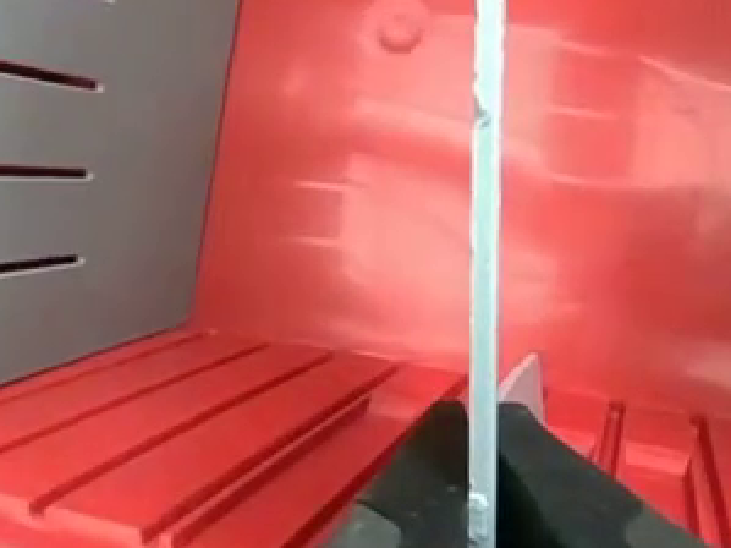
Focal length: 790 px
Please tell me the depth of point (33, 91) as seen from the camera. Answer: That's 207 mm.
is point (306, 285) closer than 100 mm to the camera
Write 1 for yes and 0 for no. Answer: 0
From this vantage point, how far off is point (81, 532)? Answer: Close to 155 mm.
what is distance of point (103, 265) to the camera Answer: Its depth is about 240 mm.
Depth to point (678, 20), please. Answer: I'd say 229 mm.
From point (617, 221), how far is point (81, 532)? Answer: Somewhere around 169 mm.
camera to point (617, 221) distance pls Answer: 238 mm from the camera.
